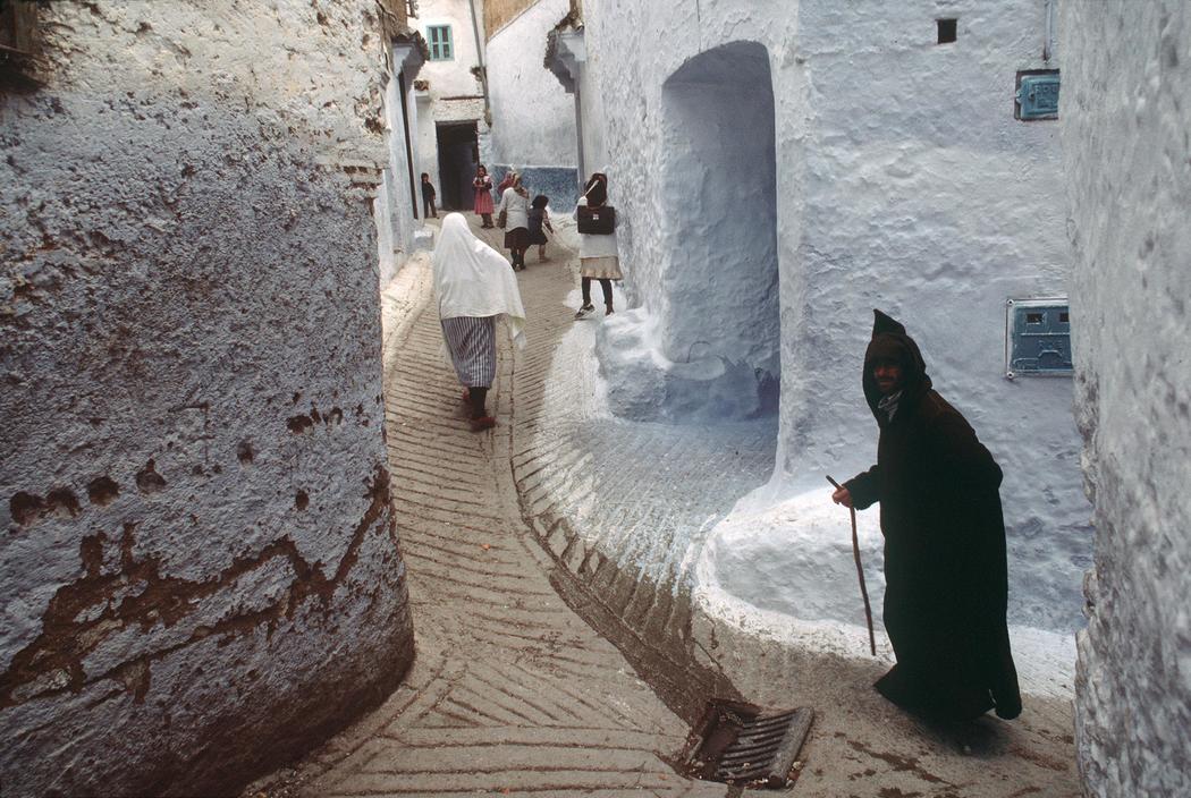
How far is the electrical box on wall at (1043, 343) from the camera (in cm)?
389.5
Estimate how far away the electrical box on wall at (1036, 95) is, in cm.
376.4
